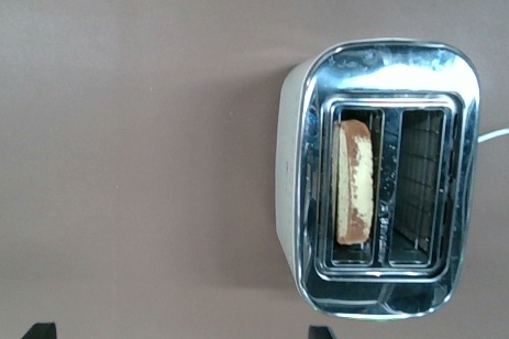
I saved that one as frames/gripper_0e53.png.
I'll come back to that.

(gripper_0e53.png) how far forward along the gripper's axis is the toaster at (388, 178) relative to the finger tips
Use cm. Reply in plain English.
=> Around 21.5 cm to go.
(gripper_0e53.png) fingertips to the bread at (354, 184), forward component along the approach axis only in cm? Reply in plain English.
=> About 20.8 cm.
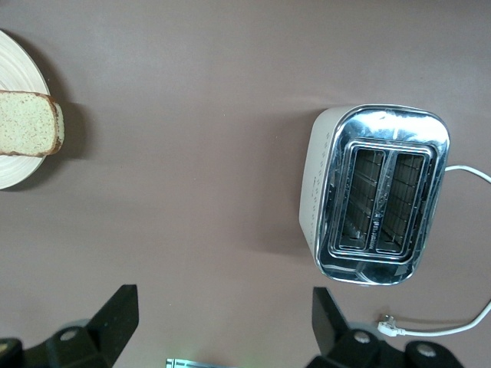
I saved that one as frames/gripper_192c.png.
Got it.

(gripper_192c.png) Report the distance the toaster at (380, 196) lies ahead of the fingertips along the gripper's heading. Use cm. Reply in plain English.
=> Around 23.8 cm forward.
